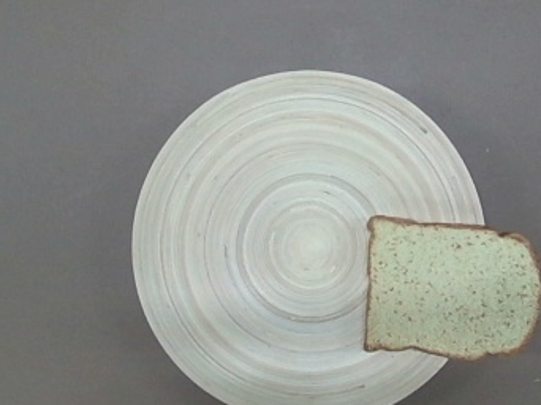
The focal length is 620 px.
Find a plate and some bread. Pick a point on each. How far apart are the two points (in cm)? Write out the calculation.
Plate: pixel (261, 192), depth ≈ 53.8 cm
Bread: pixel (454, 288), depth ≈ 49.8 cm
Difference in the image plane ≈ 18.0 cm
Depth difference = 53.8 − 49.8 = 4.0 cm
Straight-line distance = √(difference in the image plane² + depth difference²) = √(18.0² + 4.0²) = 18.4 cm
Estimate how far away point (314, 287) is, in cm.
54.5
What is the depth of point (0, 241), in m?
0.556
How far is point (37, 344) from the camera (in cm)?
56.1
